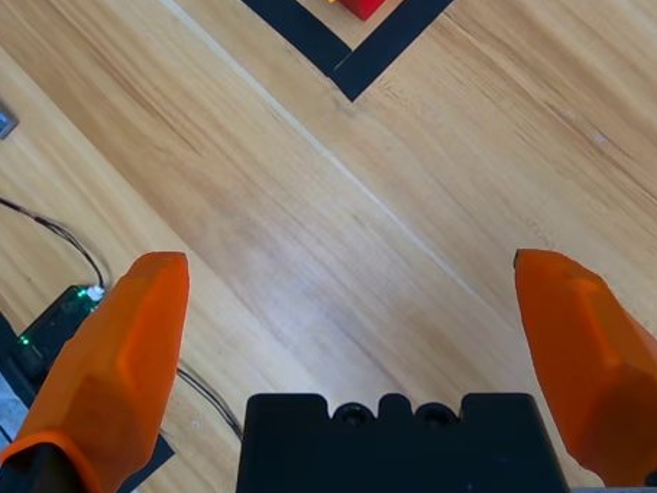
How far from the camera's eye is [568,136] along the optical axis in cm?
28.7

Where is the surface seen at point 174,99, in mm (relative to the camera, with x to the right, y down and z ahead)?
(-87, -84, 320)

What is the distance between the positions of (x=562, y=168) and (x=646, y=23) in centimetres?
8.5

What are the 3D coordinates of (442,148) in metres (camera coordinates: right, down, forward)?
(0.060, -0.052, 0.297)

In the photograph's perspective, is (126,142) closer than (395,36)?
No

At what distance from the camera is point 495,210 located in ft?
0.96

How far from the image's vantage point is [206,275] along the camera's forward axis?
0.31 m

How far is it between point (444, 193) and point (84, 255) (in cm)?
20.2

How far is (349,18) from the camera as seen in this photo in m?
0.31

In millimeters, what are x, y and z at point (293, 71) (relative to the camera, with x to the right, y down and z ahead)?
(-19, -96, 311)

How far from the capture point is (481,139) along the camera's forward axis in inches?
11.57

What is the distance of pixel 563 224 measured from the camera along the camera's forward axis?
286 millimetres

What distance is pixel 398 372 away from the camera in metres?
0.30

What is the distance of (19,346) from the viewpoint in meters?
0.32

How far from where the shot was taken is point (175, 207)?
31.7cm

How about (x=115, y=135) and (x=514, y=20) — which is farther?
(x=115, y=135)

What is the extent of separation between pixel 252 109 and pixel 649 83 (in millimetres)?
206

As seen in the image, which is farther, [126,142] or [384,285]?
[126,142]

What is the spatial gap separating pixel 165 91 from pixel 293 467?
0.29 metres

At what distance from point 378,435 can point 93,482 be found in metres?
0.05

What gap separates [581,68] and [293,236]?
0.566 ft
